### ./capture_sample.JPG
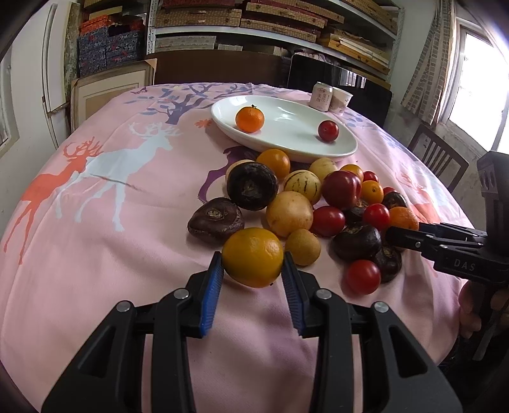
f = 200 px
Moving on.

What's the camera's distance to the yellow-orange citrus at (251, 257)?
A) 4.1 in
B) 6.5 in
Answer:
A
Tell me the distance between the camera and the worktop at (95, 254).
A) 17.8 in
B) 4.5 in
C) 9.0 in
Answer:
B
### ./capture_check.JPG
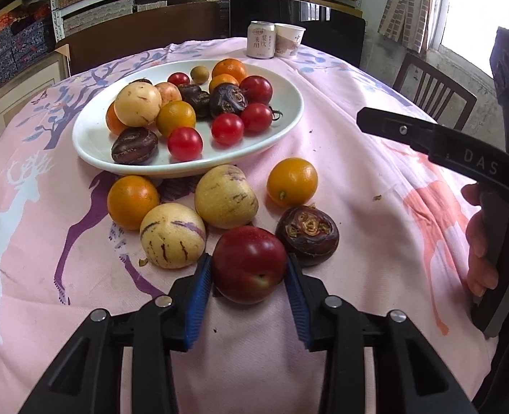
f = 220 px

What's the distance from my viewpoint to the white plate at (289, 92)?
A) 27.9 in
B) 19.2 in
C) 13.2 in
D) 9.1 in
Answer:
D
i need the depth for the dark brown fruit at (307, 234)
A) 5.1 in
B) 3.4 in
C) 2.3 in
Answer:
A
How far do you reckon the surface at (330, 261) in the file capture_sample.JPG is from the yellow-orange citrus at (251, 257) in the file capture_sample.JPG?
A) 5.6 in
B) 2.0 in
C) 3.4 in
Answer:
C
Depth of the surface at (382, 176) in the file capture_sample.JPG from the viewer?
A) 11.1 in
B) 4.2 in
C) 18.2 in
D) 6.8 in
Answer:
A
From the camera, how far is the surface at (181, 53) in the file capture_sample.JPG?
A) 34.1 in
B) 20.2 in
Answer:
A
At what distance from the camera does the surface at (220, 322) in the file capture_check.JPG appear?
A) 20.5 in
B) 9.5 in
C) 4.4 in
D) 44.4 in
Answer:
C
